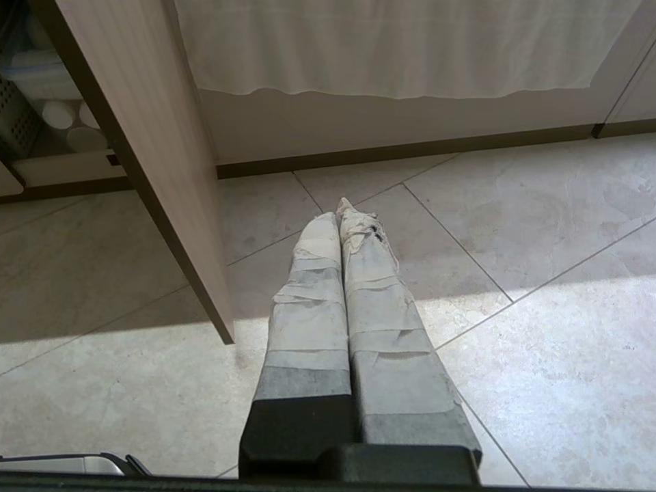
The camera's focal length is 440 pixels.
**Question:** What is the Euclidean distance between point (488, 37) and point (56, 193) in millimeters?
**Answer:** 948

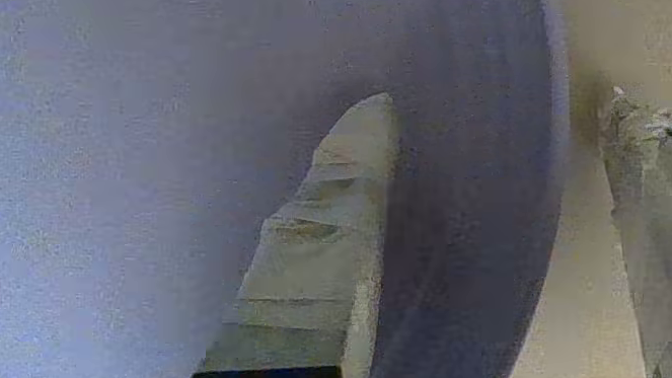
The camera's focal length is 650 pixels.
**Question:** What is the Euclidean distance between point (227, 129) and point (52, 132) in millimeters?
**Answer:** 64

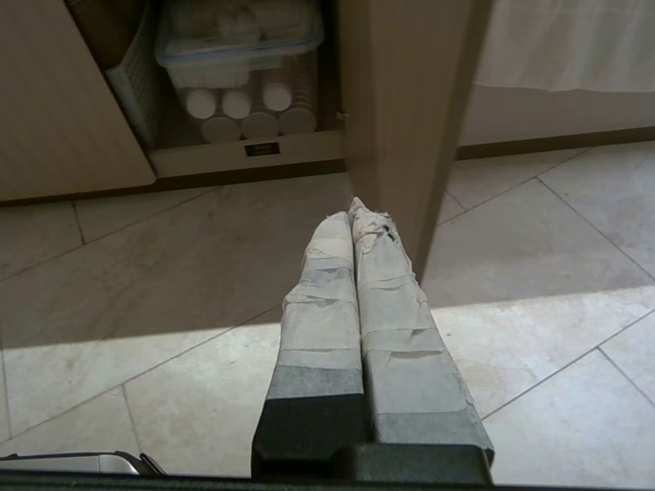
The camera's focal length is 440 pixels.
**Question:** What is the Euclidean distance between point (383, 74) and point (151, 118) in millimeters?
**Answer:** 614

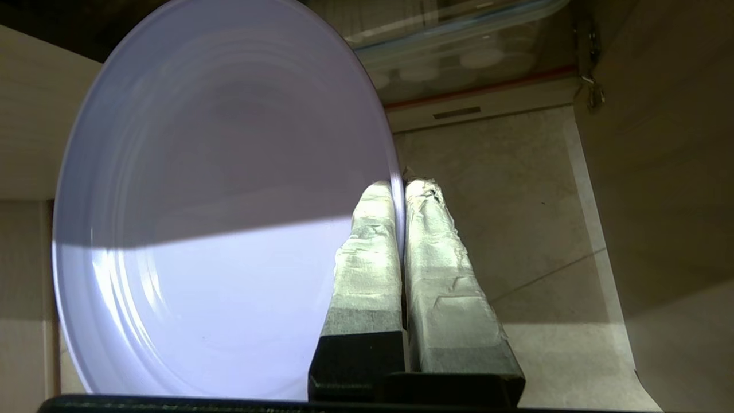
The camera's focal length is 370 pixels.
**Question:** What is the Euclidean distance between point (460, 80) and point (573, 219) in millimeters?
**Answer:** 293

